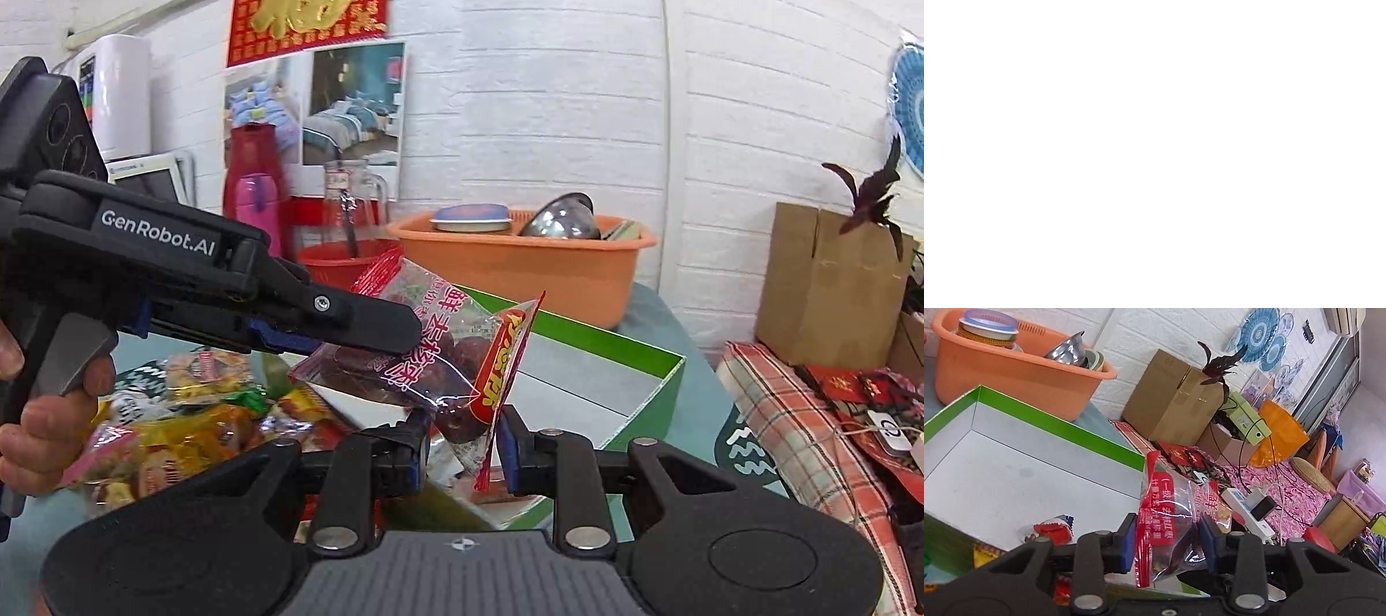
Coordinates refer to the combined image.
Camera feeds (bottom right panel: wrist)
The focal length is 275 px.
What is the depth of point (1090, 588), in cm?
6.5
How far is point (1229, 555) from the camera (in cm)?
9.7
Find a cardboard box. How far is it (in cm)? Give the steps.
Pixel: (1173, 400)
Endpoints: (1152, 440), (1194, 367)
Span in the image = sqrt((1194 - 1152)**2 + (440 - 367)**2) = 84 px
True span ~ 24.9 cm
Distance from the camera = focal length * true span / span in the image = 275 * 24.9 / 84 = 81.5 cm
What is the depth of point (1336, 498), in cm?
227.3
